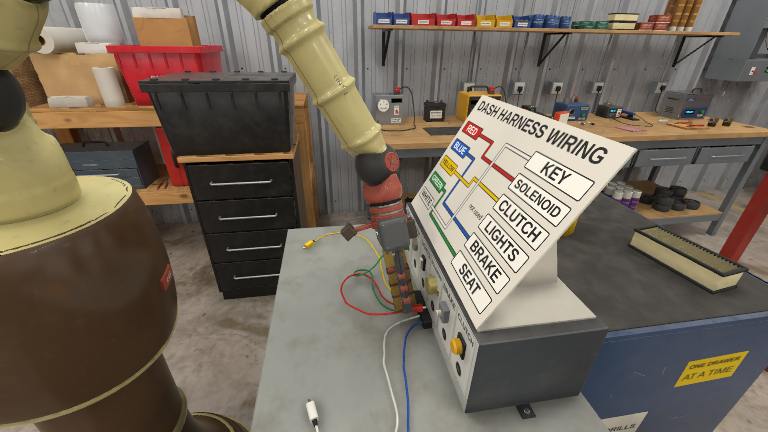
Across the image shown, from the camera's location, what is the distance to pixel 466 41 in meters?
2.540

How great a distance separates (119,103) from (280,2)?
2.003m

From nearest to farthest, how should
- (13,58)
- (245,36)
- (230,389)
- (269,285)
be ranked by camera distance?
(13,58) → (230,389) → (269,285) → (245,36)

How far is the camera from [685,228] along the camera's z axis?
286.9 centimetres

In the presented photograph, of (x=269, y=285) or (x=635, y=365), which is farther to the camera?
(x=269, y=285)

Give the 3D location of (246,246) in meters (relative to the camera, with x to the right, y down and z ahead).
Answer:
(-0.773, 0.171, 1.850)

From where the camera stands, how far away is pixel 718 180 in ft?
11.843

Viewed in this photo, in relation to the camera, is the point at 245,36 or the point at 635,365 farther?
the point at 245,36

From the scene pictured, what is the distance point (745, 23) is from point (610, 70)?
104.4 centimetres

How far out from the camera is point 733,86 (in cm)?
309.7

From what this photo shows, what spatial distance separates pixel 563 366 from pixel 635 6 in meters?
3.322

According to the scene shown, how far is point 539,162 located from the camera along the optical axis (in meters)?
0.495

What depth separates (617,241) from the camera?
33.12 inches

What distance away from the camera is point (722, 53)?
110.94 inches

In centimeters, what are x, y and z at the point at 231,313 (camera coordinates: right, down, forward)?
(-88.6, 56.6, 191.1)

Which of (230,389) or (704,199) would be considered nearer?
(230,389)

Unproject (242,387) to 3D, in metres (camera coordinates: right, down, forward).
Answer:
(-0.648, 0.785, 1.506)

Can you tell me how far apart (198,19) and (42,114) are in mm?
1067

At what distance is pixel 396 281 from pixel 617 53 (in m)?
3.239

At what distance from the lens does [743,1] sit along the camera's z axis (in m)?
2.655

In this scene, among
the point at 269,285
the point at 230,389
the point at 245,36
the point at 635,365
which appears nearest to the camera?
the point at 635,365

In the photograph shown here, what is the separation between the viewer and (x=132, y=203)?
0.623 m

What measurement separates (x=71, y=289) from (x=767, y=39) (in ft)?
14.901
